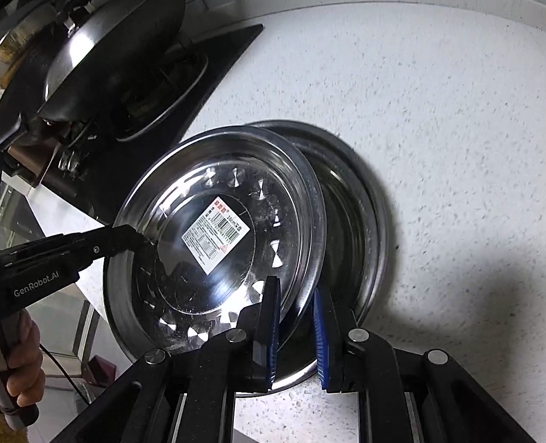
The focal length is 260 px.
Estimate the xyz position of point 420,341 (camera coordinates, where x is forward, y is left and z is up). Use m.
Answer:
(0.119, -0.082, -0.068)

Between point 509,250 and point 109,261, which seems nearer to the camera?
point 509,250

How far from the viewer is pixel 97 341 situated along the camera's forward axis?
3.697ft

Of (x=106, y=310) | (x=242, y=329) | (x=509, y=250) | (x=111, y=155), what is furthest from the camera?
(x=111, y=155)

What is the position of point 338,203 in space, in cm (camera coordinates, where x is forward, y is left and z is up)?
(15.4, -3.9, 1.1)

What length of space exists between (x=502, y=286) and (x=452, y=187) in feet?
0.243

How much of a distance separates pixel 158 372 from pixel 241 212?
11.9 cm

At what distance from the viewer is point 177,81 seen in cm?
33.5

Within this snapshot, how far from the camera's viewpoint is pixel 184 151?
0.643ft

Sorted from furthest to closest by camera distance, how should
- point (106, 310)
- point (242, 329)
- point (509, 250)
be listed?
point (106, 310)
point (509, 250)
point (242, 329)

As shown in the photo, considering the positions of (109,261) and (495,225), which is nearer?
(495,225)

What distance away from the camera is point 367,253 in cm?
13.3

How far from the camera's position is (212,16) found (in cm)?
42.0

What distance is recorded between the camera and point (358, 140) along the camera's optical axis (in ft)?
0.620

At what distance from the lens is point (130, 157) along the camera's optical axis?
314mm

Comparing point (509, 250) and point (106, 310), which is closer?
point (509, 250)

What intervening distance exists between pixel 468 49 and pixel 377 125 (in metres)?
0.176

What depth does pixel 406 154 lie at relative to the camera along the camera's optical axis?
6.62 inches

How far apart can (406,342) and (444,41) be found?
313 millimetres

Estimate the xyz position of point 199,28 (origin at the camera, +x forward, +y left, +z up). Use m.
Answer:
(0.457, 0.175, 0.433)

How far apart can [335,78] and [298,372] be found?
0.253 m

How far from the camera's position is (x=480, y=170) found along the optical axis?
14.0 cm

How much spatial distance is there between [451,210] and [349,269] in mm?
80
